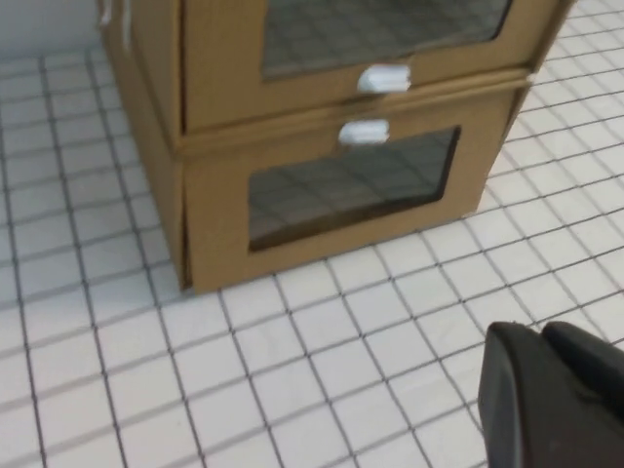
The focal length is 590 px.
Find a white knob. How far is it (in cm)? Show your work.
Pixel: (361, 132)
Opposite edges: (339, 132), (388, 132)
Apparent span = 388 - 339 = 49 px
True span ≈ 3.6 cm
Depth = focal length * true span / apparent span = 590 * 3.6 / 49 = 43.3 cm
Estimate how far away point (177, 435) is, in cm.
40.5
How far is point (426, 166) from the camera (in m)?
0.483
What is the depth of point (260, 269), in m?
0.478
